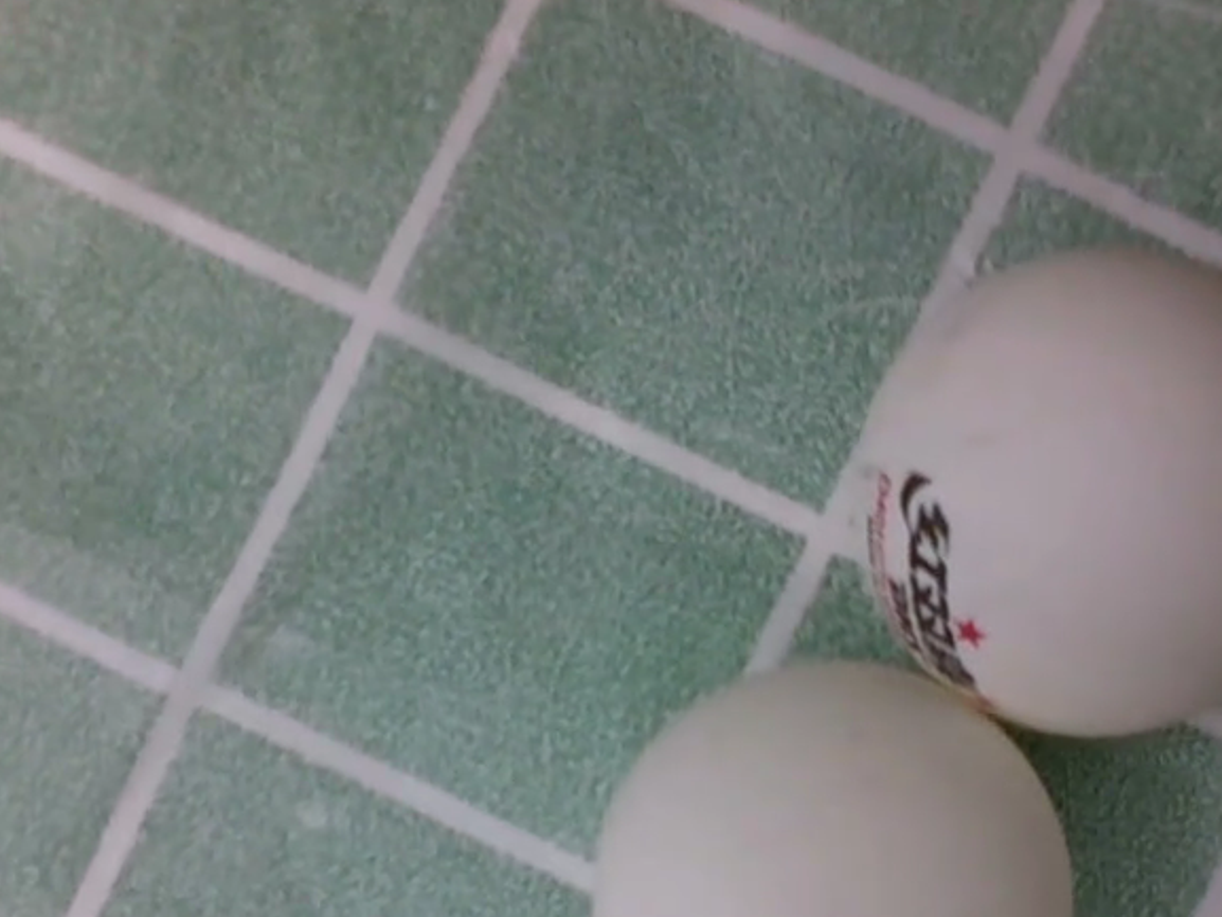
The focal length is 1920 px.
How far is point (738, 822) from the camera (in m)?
0.156
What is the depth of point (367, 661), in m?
0.185
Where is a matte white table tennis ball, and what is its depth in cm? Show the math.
Position in the image: (835, 888)
Endpoints: (596, 902), (1070, 902)
Size in pixels = 1070 - 596 = 474 px
True size: about 4.0 cm
Distance from the camera = focal length * true size / size in pixels = 1920 * 4.0 / 474 = 16.2 cm
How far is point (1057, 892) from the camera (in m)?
0.161
